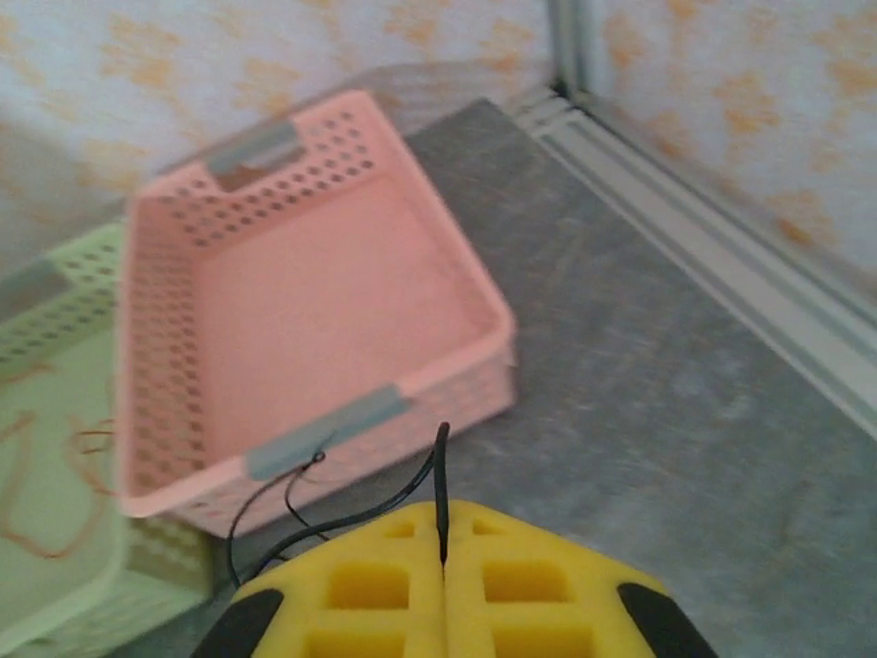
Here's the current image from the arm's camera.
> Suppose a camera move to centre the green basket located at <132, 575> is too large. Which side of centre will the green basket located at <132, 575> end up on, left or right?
right
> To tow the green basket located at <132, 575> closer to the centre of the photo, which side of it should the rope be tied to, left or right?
right
